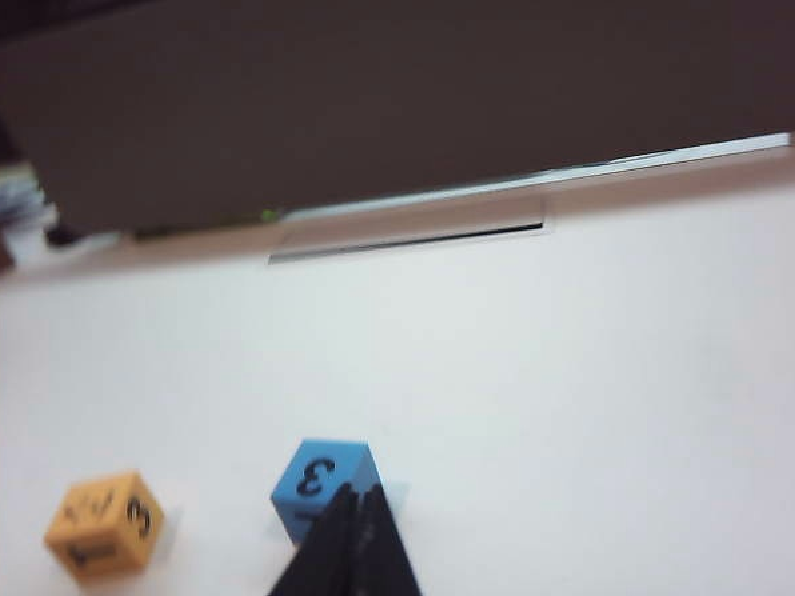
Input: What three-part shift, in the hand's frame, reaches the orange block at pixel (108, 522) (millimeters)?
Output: 196 mm left / 261 mm down / 186 mm forward
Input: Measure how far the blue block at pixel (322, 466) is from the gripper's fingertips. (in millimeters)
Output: 316 mm
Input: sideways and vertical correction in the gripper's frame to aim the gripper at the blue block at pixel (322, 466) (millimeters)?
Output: 59 mm left / 231 mm down
